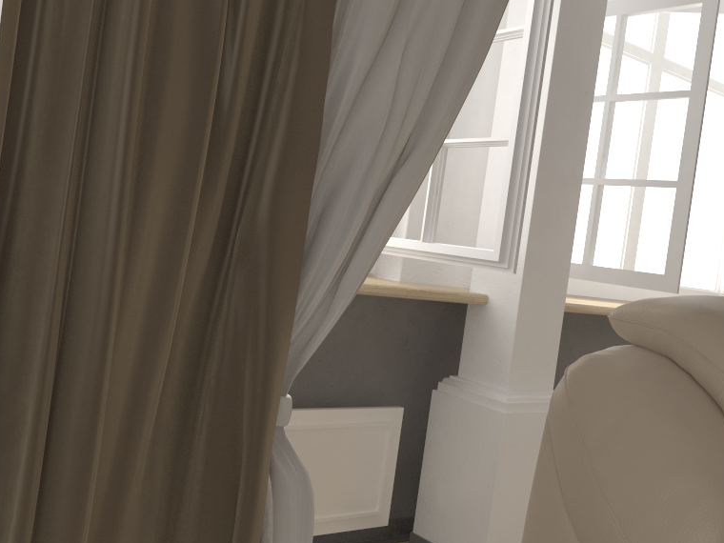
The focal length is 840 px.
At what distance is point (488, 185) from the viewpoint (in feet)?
8.14

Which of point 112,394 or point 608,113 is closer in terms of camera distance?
point 112,394

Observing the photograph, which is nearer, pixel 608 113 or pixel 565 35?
pixel 565 35

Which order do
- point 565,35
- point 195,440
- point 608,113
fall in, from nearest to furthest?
point 195,440 < point 565,35 < point 608,113

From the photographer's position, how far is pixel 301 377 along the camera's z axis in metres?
2.38

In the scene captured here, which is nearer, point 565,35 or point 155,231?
point 155,231

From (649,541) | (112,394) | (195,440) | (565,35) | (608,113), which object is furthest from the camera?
(608,113)

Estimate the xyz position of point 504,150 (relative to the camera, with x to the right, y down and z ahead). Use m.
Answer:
(0.42, -0.35, 2.44)

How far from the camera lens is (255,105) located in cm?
141

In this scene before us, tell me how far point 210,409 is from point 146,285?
249mm

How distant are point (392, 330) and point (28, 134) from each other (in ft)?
5.04

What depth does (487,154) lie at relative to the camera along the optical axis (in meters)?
2.72

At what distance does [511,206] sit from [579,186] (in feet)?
1.73

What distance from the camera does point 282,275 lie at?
1375 millimetres

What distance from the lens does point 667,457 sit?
3.77 feet

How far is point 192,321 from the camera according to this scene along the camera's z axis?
139cm

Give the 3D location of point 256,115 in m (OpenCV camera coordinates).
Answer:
(-0.17, -0.26, 1.41)

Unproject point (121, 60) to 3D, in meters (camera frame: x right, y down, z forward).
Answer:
(-0.32, -0.29, 1.15)

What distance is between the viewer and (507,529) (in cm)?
235

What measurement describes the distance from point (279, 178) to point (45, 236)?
1.22 feet

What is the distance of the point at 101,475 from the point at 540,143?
154 centimetres

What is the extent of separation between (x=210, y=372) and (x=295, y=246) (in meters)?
0.26

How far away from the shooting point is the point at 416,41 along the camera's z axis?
5.13 feet
